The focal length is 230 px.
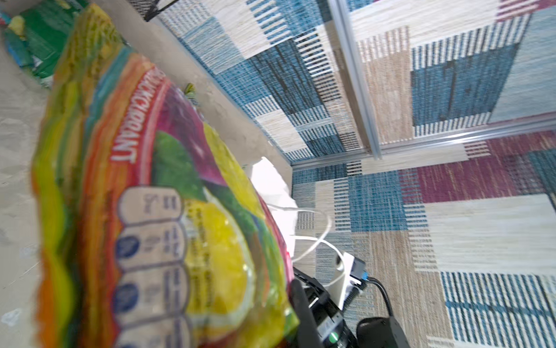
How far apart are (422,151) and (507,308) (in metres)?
0.48

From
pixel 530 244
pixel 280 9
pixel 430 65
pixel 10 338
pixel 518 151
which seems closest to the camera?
pixel 10 338

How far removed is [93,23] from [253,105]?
71.4 centimetres

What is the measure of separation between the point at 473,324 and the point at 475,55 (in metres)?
0.66

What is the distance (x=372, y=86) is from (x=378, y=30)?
0.563 feet

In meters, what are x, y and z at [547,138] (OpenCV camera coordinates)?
(0.830, -0.104, 0.697)

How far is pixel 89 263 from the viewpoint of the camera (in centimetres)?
6.0

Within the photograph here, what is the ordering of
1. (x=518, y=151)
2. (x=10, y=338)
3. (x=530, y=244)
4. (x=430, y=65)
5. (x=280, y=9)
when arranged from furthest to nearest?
(x=518, y=151) > (x=530, y=244) > (x=430, y=65) > (x=280, y=9) > (x=10, y=338)

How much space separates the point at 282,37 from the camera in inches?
22.04

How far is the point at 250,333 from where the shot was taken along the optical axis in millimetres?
66

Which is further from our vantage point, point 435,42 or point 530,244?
point 530,244

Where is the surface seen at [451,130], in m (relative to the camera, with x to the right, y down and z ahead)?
(0.613, -0.145, 0.798)

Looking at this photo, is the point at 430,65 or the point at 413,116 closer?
the point at 430,65

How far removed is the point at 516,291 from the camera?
61.8cm

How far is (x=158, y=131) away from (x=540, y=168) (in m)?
1.02

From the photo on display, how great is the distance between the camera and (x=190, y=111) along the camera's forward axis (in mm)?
89

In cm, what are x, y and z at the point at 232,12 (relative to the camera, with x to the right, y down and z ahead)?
(-10.6, -35.4, 51.4)

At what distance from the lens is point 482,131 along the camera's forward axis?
766mm

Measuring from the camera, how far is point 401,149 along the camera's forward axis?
2.918ft

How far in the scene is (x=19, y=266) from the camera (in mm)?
287

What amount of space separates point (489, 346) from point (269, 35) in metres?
0.93

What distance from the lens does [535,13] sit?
445mm
